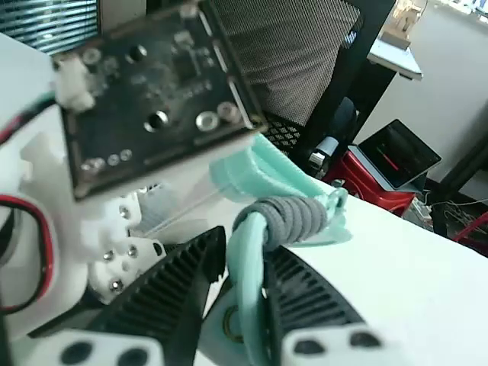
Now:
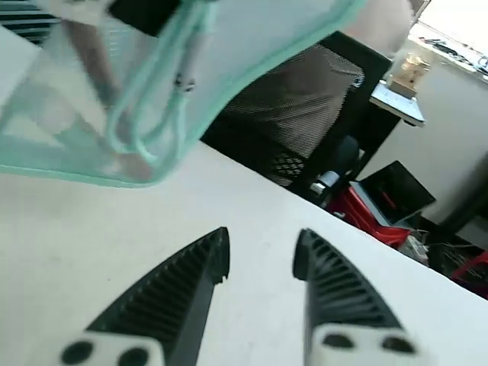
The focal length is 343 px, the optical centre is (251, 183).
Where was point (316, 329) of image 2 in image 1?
on the gripper
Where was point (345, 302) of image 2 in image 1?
on the gripper
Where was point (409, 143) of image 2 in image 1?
[406, 99]
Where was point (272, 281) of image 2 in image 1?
hidden
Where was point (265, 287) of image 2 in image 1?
hidden
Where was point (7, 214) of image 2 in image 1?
out of view
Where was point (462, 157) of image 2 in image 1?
[461, 109]
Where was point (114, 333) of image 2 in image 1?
on the gripper
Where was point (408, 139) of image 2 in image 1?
[404, 94]
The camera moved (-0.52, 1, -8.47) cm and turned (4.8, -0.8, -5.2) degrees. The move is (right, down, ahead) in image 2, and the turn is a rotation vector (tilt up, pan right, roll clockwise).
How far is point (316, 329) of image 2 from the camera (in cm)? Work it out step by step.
In image 1: it moves with the camera, so can't triangulate
Estimated depth ≈ 8.0 cm
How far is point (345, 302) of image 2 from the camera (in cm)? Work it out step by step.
In image 1: it moves with the camera, so can't triangulate
Estimated depth ≈ 9.1 cm
